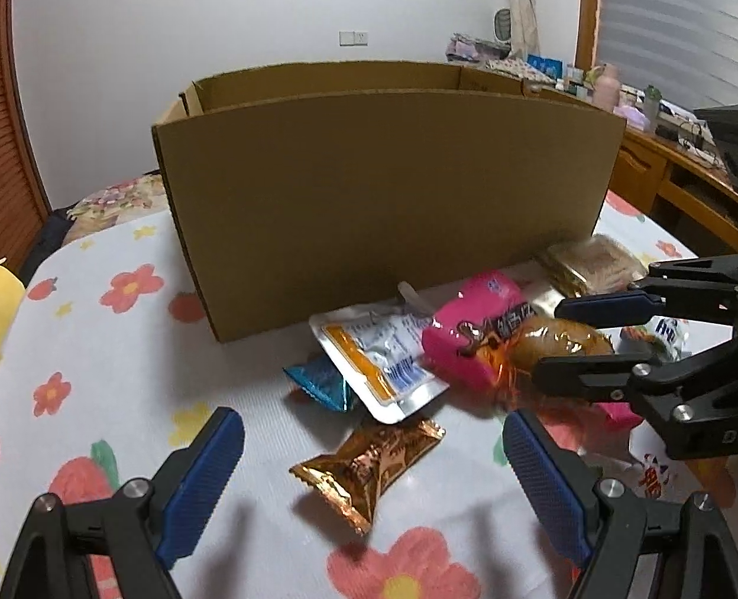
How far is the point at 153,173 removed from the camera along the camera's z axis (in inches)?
43.49

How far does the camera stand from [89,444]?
135 millimetres

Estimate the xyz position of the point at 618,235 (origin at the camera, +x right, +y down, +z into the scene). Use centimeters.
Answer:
(25.3, -6.7, 30.2)

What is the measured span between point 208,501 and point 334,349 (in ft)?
0.305

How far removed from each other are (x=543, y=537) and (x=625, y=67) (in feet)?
6.881

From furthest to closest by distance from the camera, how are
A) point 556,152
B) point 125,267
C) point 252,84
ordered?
point 252,84
point 125,267
point 556,152

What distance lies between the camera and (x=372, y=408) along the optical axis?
0.145 metres

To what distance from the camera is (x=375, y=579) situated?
104mm

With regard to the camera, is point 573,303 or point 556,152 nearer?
point 573,303

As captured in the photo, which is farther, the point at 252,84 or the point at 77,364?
the point at 252,84

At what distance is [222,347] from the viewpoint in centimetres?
19.0

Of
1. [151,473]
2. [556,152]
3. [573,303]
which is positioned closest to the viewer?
[151,473]

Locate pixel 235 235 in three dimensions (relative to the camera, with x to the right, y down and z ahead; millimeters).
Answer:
(-60, -29, 153)

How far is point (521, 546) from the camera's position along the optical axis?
110 millimetres

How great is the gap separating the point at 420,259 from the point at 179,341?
15.0 cm

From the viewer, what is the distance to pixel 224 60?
149.6 cm

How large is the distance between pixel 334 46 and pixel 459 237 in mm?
2033

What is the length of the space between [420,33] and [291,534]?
2.407 metres

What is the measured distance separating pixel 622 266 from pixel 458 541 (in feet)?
0.750

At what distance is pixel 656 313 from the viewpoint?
142 mm

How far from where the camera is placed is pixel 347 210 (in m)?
0.168

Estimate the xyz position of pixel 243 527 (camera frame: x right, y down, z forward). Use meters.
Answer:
(-0.050, 0.089, 0.117)

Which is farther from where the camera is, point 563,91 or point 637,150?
point 563,91
